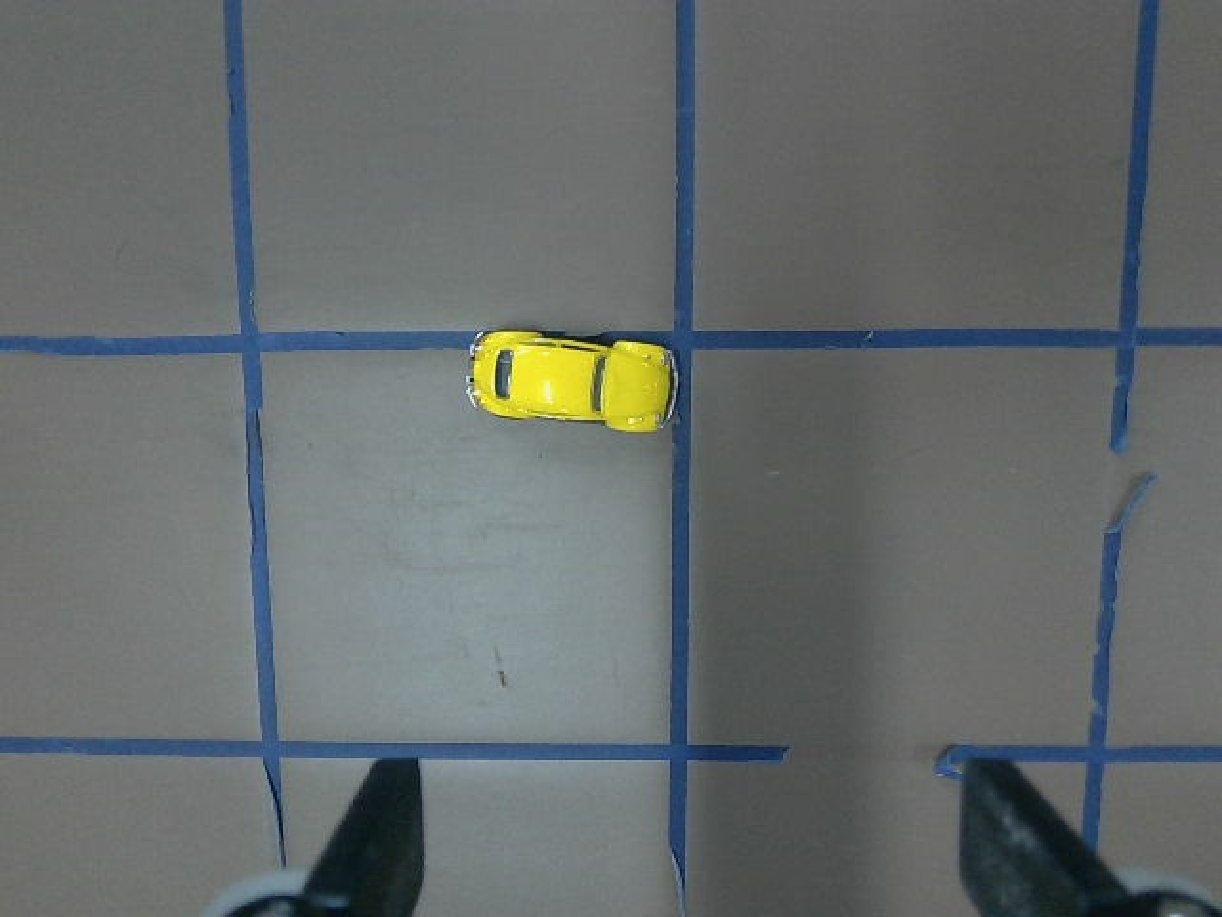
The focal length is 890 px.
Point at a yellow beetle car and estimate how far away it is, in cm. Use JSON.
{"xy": [527, 373], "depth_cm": 45.8}
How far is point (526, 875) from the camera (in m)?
0.533
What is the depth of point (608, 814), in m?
0.527
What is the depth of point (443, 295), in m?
0.490
